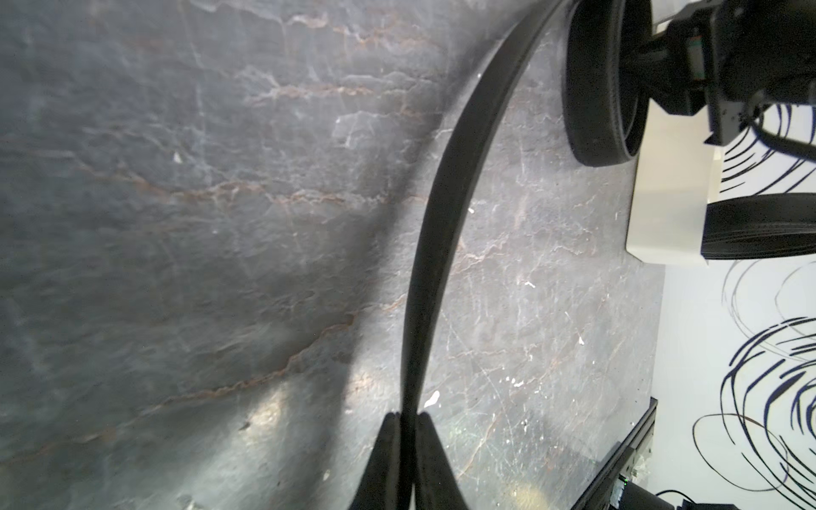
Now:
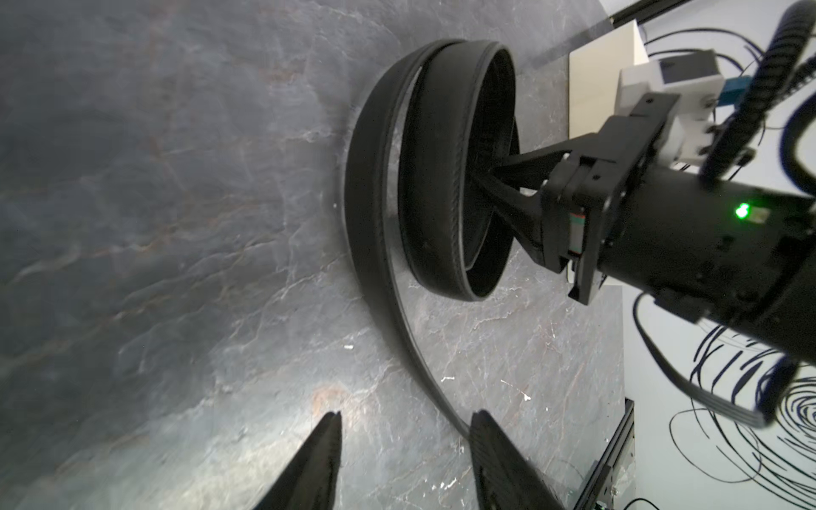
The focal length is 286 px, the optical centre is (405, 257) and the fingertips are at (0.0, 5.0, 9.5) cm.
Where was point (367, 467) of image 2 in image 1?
[468, 327]
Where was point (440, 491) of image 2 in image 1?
[511, 386]
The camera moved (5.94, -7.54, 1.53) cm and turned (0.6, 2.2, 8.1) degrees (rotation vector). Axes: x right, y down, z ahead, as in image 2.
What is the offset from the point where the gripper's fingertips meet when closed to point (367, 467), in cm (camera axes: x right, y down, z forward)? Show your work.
Same point in image 1: (468, 327)
Lens distortion: small
With the camera's turn undone = (468, 327) rotated by (-0.6, -2.2, -8.1) degrees = (466, 321)
Shift in y = 321 − 467 = -146 px
Pixels from centre = 321 − 257 = 64 px
Depth = (focal length × move down − pixels from centre × move ahead) / shift = (286 × (-7.54) − 64 × 1.53) / (-146) = (-2156.44 − 97.92) / (-146) = -2254.36 / (-146) = 15.4 cm
Right of the camera ≈ -2.0 cm
Down from the camera ≈ 10.5 cm
From the fingertips = (right, down, depth) − fingertips = (-2.0, 10.5, 15.4) − (0.0, 5.0, 9.5) = (-2.0, 5.5, 5.9) cm
Would closing now pinch that exact spot? no
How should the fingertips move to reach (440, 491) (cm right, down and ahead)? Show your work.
Same point in image 1: (511, 386)
Lens distortion: small
With the camera's turn undone = (511, 386) rotated by (-0.6, -2.2, -8.1) degrees = (516, 372)
Shift in y = 372 − 491 = -119 px
Pixels from centre = 372 − 257 = 115 px
Depth = (focal length × move down − pixels from centre × move ahead) / shift = (286 × (-7.54) − 115 × 1.53) / (-119) = (-2156.44 − 175.95) / (-119) = -2332.39 / (-119) = 19.6 cm
Right of the camera ≈ 2.5 cm
Down from the camera ≈ 15.0 cm
From the fingertips = (right, down, depth) − fingertips = (2.5, 15.0, 19.6) − (0.0, 5.0, 9.5) = (2.5, 10.0, 10.1) cm
Would closing now pinch that exact spot? no
